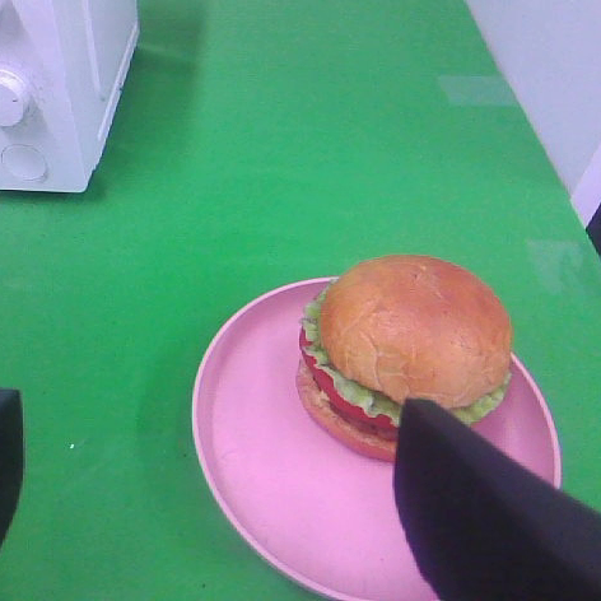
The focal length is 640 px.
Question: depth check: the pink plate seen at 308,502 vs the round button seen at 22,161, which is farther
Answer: the round button

